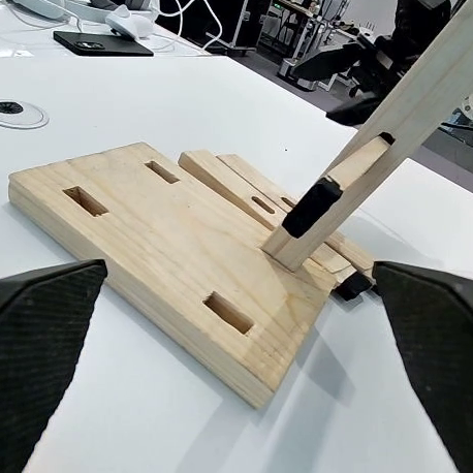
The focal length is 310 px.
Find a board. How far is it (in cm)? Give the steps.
Pixel: (158, 237)
Endpoints: (76, 159), (300, 347)
Size in the image = √((300 - 76)² + (347 - 159)²) = 292 px
Actual size ≈ 23.2 cm
Depth = focal length · actual size / size in the image = 310 · 23.2 / 292 = 24.6 cm
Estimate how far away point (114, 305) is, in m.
0.21
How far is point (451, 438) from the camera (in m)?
0.06
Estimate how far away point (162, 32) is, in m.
0.77
